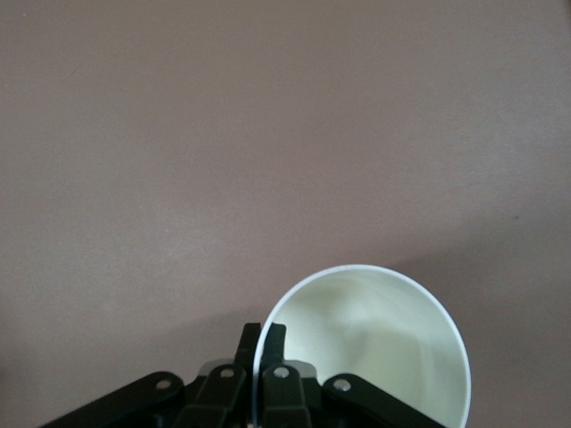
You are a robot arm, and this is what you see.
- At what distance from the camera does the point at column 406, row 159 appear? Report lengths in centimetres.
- 29.9 cm.
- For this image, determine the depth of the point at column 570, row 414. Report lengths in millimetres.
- 272 mm.
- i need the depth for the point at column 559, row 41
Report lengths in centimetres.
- 30.1 cm.
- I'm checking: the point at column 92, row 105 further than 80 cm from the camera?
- No.
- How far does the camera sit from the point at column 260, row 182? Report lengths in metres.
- 0.305 m.
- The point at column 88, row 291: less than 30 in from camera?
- Yes.
